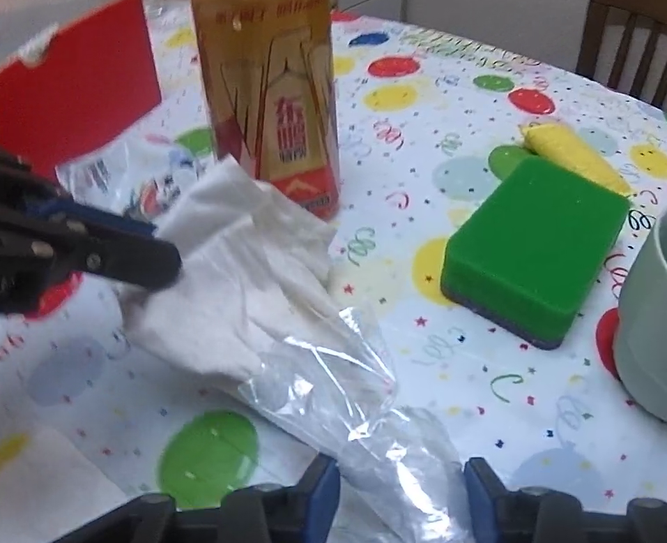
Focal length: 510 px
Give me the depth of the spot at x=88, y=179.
~285 mm
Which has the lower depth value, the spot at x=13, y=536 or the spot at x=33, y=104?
The spot at x=13, y=536
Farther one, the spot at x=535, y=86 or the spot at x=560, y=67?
The spot at x=560, y=67
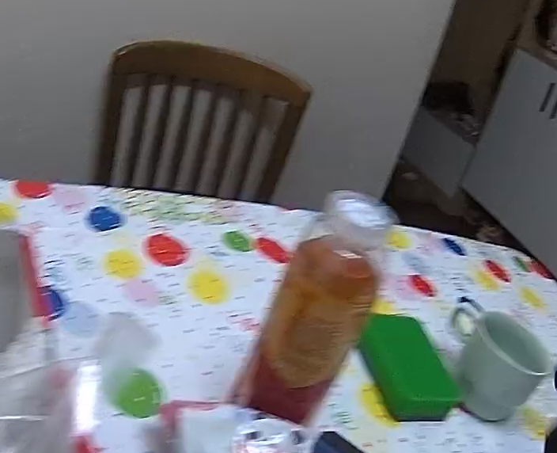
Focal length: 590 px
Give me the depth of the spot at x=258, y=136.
~1404 mm
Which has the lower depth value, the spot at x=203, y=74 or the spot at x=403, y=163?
The spot at x=203, y=74
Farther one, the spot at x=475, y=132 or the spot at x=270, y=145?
The spot at x=475, y=132
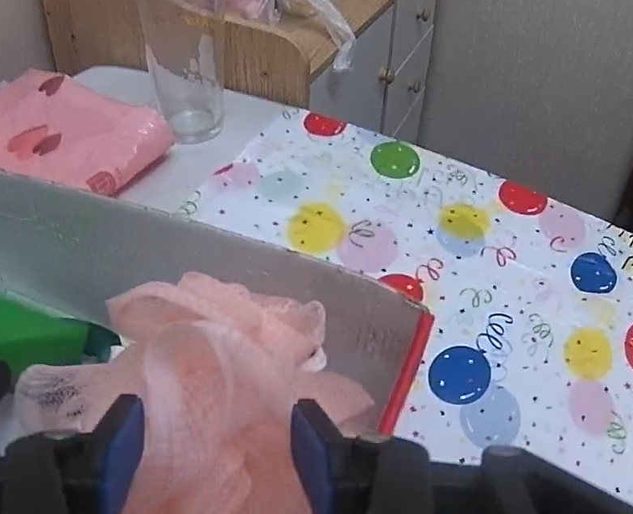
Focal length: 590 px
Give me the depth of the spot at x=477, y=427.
~339 mm
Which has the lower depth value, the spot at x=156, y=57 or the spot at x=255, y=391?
The spot at x=255, y=391
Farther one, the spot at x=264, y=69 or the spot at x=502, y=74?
The spot at x=502, y=74
